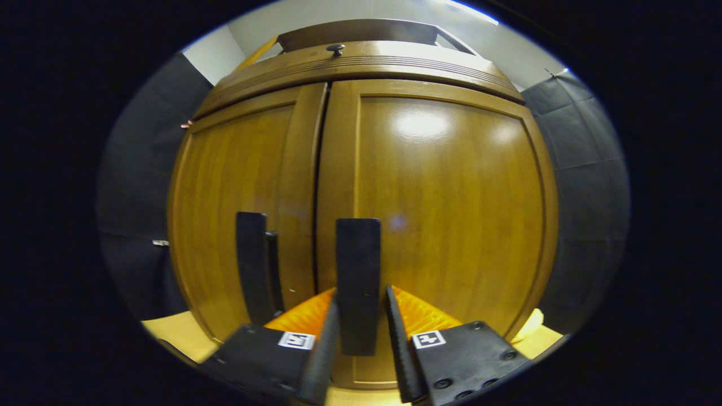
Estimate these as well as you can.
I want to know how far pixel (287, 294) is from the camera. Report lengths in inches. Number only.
5.7

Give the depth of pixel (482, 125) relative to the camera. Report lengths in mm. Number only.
145

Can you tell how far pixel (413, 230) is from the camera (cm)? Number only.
14.4

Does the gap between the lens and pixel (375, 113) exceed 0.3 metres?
Nope

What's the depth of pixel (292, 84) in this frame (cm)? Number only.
17.4

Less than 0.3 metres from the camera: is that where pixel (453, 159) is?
Yep

